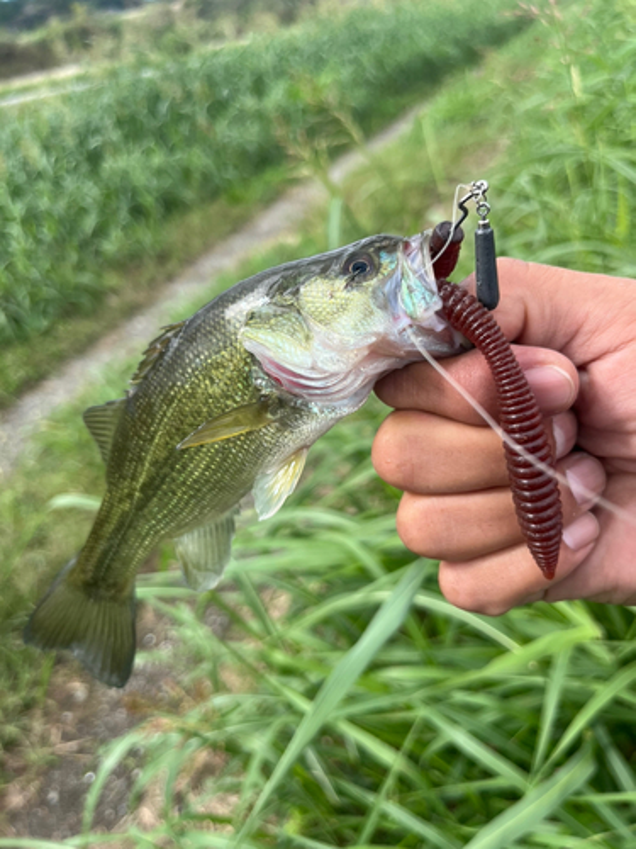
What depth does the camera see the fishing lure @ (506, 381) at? Roughly 0.193 m.
